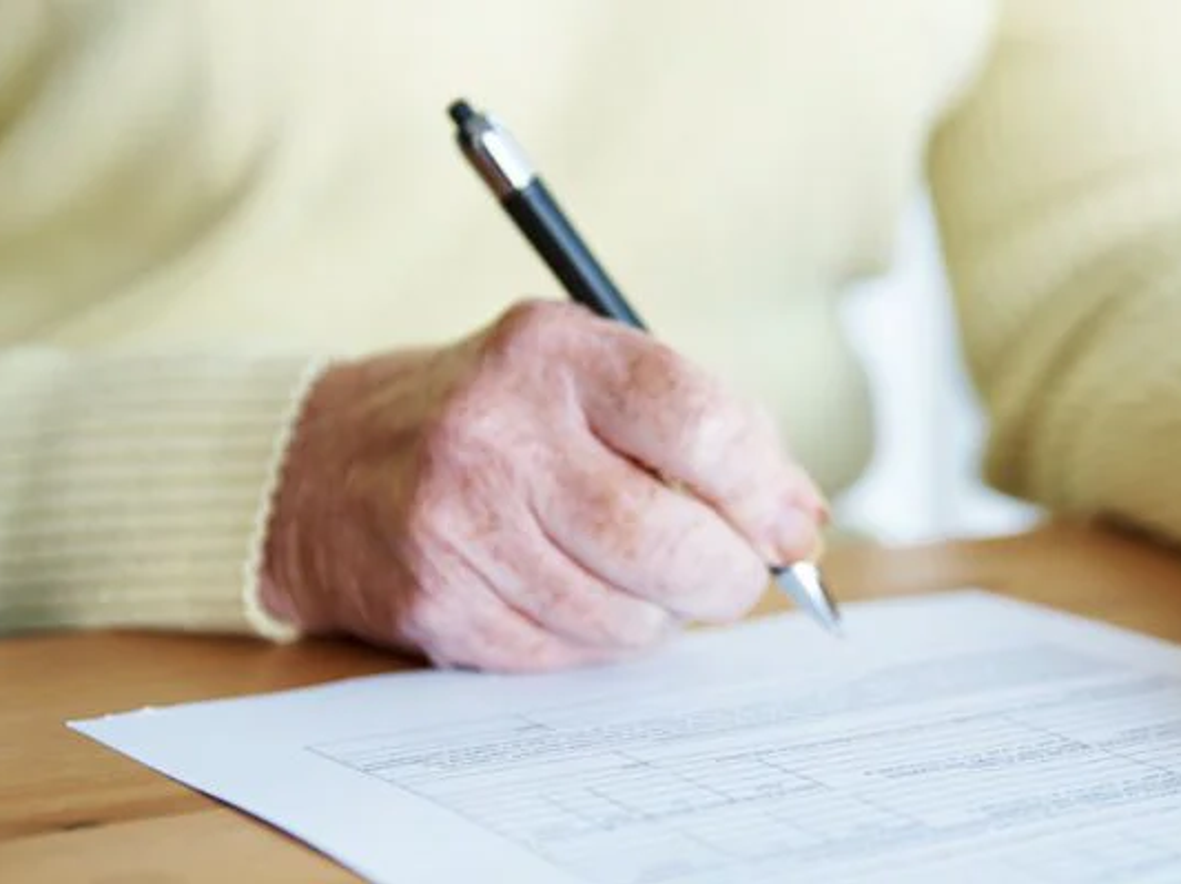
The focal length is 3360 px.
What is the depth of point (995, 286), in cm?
95.1
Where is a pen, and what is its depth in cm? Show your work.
Pixel: (586, 282)
Edges: (457, 100), (834, 632)
Size in pixels = sqrt((834 - 457)**2 + (632 - 100)**2) = 652 px
True size ~ 13.0 cm
Depth = focal length * true size / size in pixels = 3360 * 13.0 / 652 = 67.0 cm
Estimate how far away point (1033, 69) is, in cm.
96.5
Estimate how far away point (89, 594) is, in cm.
69.9
